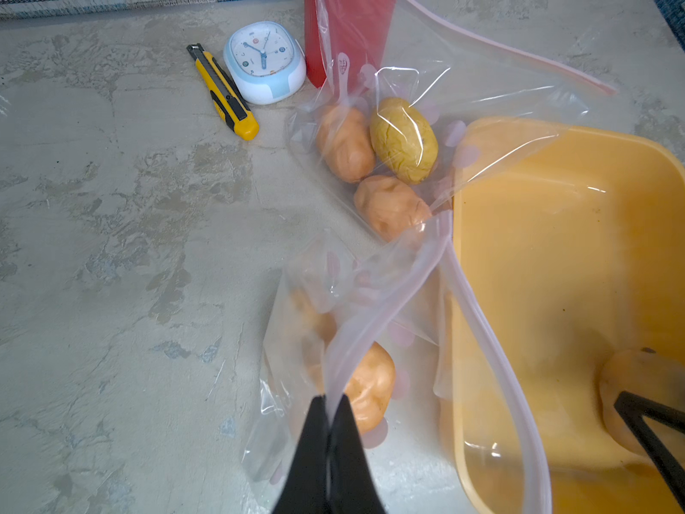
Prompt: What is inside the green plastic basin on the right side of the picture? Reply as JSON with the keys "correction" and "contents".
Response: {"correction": "The basin is yellow-orange, not green.", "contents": "one rounded, tan-orange object"}

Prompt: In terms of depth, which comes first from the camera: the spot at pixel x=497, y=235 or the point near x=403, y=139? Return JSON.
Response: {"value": "point near x=403, y=139"}

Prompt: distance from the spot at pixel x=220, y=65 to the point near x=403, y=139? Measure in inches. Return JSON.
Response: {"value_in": 11.6}

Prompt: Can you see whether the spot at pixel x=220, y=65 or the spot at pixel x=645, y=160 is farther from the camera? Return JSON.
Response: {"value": "spot at pixel x=220, y=65"}

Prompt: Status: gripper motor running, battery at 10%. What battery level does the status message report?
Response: 10%

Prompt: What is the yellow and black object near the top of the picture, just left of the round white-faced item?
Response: A utility knife

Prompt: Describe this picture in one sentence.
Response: A gripper reaches over a worn grey surface holding clear zip bags with rounded orange and yellow lumps inside, next to a plastic tub, a small clock and a cutter.

